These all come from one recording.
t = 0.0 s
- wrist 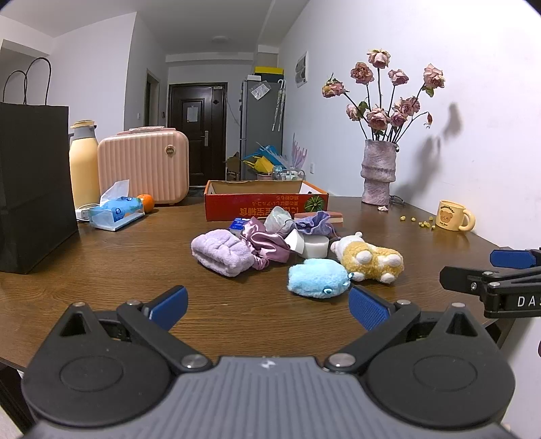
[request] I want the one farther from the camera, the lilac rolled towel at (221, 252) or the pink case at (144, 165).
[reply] pink case
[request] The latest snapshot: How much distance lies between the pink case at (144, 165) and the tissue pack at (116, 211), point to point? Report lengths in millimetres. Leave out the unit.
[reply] 223
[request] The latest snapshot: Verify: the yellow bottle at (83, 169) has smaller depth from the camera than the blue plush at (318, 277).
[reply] Nope
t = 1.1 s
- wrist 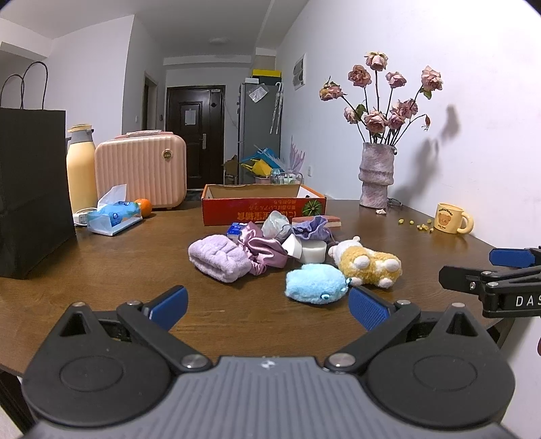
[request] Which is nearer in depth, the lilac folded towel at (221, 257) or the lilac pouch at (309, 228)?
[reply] lilac folded towel
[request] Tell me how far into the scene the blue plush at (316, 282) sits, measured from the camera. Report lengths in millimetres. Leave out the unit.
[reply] 322
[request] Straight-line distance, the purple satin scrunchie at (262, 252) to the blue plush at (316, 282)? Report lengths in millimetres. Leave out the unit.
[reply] 120
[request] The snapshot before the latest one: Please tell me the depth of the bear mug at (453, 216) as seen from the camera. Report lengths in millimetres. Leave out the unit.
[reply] 617
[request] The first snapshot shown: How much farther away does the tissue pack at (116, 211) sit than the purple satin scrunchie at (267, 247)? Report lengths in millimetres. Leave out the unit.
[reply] 119
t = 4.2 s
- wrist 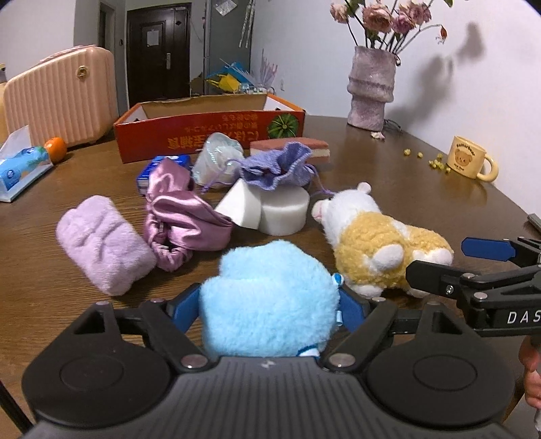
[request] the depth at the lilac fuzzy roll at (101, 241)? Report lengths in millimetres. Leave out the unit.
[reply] 155
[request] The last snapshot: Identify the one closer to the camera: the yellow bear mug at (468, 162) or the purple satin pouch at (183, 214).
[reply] purple satin pouch
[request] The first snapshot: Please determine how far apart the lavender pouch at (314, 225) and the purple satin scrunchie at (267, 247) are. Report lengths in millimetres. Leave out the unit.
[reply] 97
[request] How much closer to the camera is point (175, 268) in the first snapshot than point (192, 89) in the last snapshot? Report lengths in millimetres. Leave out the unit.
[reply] 3487
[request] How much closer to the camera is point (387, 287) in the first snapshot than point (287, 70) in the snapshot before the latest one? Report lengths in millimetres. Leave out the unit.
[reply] 2387
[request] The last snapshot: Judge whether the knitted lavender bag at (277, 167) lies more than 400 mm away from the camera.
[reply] Nope
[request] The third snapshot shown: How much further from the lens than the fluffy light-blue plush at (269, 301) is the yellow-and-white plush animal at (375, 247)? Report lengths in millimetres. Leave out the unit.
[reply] 49
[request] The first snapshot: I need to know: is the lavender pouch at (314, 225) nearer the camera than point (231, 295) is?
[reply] Nope
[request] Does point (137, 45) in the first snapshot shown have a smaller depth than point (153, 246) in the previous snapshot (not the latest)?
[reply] Nope
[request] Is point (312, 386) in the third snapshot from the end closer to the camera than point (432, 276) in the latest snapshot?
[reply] Yep
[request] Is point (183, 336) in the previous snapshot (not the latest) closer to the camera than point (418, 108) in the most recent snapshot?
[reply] Yep
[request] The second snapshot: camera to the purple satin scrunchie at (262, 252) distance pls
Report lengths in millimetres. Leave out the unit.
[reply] 412
